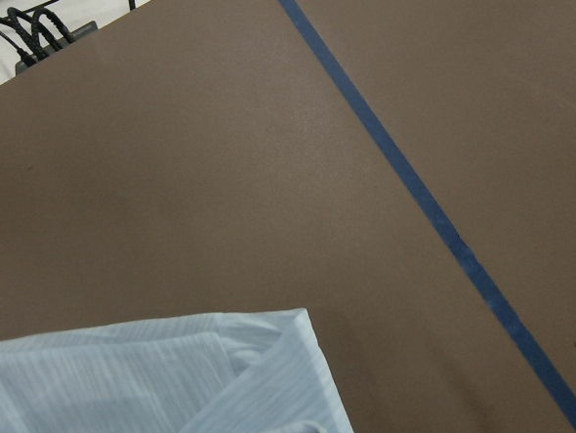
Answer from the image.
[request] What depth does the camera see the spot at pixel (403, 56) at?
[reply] 30.2 centimeters
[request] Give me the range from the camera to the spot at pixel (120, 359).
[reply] 26.4 centimeters
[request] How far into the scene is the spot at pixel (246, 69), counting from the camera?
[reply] 31.5 centimeters
